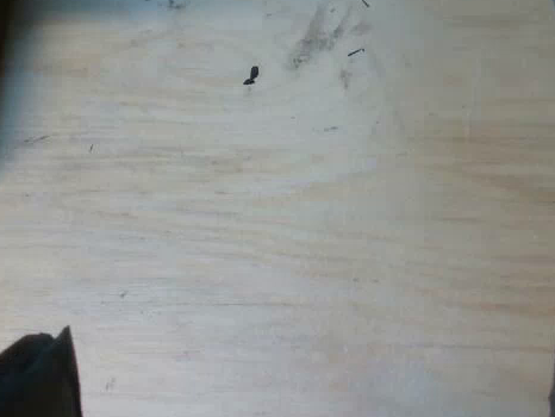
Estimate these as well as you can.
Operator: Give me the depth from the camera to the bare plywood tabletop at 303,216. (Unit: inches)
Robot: Its depth is about 12.7 in.
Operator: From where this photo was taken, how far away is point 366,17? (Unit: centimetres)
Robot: I'd say 39.0 cm.
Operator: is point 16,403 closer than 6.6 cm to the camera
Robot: No
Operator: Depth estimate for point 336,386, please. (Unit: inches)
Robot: Around 11.1 in.
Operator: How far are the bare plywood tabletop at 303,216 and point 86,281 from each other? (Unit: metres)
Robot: That's roughly 0.097 m.
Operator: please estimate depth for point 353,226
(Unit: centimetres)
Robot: Looks like 31.9 cm.
